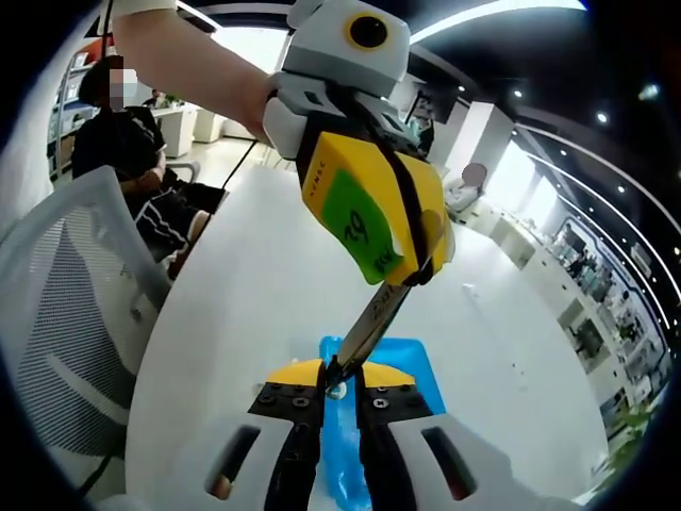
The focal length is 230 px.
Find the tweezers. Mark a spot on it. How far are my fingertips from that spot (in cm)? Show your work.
Where the fingertips would meet: at (348, 364), depth ≈ 12.5 cm
Tweezers: at (372, 317), depth ≈ 7.7 cm
Forward = object depth - fingertip depth = 7.7 - 12.5 = -4.8 cm
Right of the fingertips ≈ 0.7 cm
Down from the fingertips ≈ -4.2 cm
Distance = sqrt(forward^2 + right^2 + down^2) = sqrt((-4.8)^2 + 0.7^2 + (-4.2)^2) = 6.4 cm
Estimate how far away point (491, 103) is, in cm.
258.8
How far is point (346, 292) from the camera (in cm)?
34.0
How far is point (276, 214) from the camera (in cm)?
45.3
